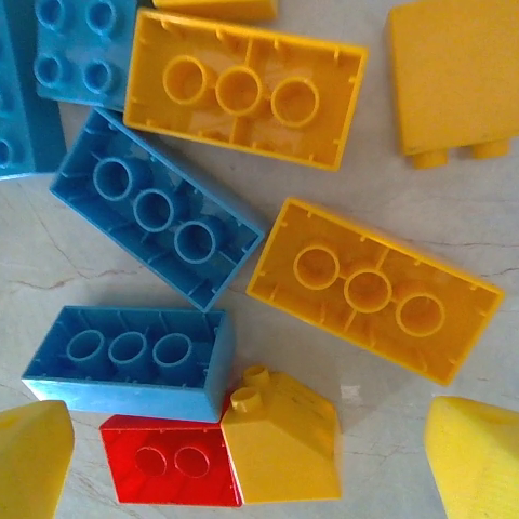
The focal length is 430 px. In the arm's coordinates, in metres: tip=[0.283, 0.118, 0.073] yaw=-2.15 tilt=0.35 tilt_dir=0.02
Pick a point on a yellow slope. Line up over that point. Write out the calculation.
Yellow slope: at (277, 443)
Going straight down, the gripper lands at: (280, 329)
Offset right in the image ≈ 0.003 m
Offset up in the image ≈ -0.026 m
Image right, in the arm's axes = (cos(yaw), sin(yaw)) = (cos(-2.15), sin(-2.15)) = (-0.547, -0.837)
Image up, in the arm's axes = (-sin(yaw), cos(yaw)) = (0.837, -0.547)
Move = offset right × image right + offset up × image up = 0.003 × (-0.547, -0.837) + (-0.026) × (0.837, -0.547) = (-0.023, 0.012) m
Goal = tip + move = (0.283, 0.118) + (-0.023, 0.012) = (0.260, 0.130) m
Distance to move = √((-0.023)² + 0.012²) = 0.026 m
Already lined up (within 0.02 m)? 0.026 ≥ 0.02, so no
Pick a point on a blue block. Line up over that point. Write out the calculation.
Blue block: at (133, 362)
Going straight down, the gripper lands at: (280, 329)
Offset right in the image ≈ -0.044 m
Offset up in the image ≈ -0.004 m
Image right, in the arm's axes = (cos(yaw), sin(yaw)) = (cos(-2.15), sin(-2.15)) = (-0.547, -0.837)
Image up, in the arm's axes = (-sin(yaw), cos(yaw)) = (0.837, -0.547)
Move = offset right × image right + offset up × image up = -0.044 × (-0.547, -0.837) + (-0.004) × (0.837, -0.547) = (0.021, 0.039) m
Goal = tip + move = (0.283, 0.118) + (0.021, 0.039) = (0.304, 0.157) m
Distance to move = √(0.021² + 0.039²) = 0.044 m
Already lined up (within 0.02 m)? 0.044 ≥ 0.02, so no
